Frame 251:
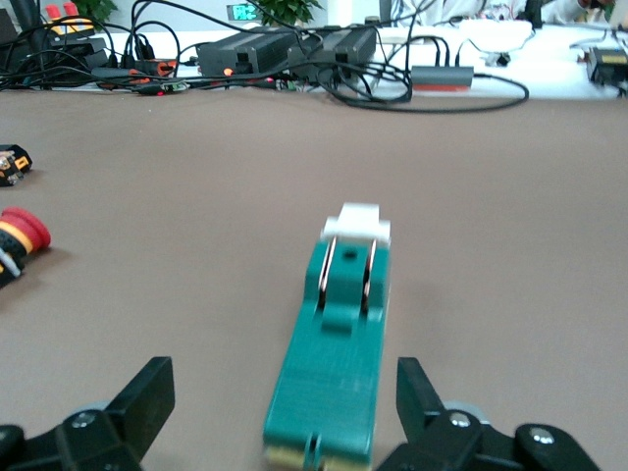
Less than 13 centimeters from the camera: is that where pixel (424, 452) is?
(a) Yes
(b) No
a

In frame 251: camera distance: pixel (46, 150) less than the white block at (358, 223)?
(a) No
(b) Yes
a

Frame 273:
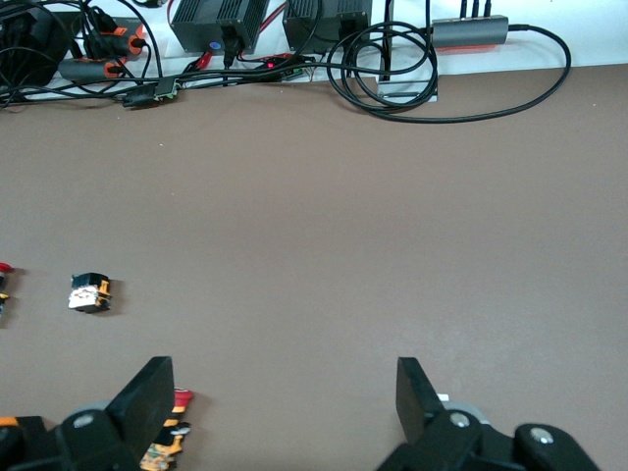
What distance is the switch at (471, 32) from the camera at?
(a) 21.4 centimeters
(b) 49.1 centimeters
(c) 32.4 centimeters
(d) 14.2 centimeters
b

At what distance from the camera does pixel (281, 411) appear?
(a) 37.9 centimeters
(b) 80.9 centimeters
a

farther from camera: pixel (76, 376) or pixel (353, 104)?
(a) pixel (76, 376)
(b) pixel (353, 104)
b

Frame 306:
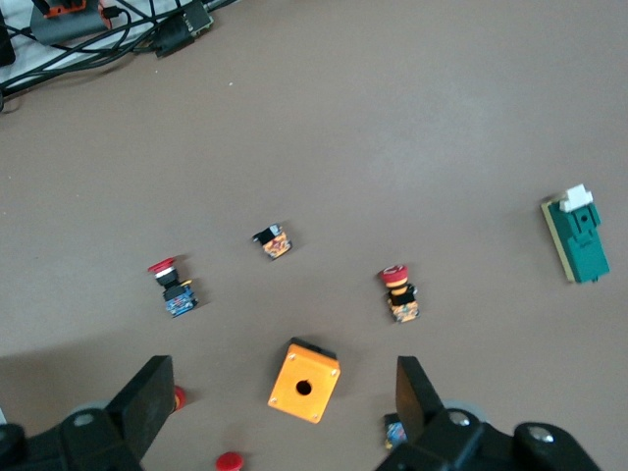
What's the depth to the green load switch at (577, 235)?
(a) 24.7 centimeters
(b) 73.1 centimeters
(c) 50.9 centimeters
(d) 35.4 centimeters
c

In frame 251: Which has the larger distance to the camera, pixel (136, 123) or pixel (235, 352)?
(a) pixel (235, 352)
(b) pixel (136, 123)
b

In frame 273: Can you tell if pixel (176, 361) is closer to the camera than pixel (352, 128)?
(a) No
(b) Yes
b

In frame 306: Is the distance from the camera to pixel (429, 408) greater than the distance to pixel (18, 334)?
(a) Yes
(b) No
b

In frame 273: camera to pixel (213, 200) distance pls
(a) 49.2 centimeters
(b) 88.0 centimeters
a

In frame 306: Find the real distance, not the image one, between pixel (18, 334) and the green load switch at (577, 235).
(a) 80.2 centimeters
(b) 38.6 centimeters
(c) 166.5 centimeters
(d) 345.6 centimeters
a

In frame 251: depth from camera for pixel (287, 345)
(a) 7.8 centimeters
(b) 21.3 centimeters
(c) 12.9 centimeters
b

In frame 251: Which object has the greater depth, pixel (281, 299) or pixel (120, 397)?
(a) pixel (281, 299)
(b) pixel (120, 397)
a

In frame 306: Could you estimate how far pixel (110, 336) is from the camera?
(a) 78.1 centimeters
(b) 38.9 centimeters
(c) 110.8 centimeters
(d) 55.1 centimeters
d

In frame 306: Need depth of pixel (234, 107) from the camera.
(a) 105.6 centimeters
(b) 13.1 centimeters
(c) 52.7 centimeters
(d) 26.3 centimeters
c

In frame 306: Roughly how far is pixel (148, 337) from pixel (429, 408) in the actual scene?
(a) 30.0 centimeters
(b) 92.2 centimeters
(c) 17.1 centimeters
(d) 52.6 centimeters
d

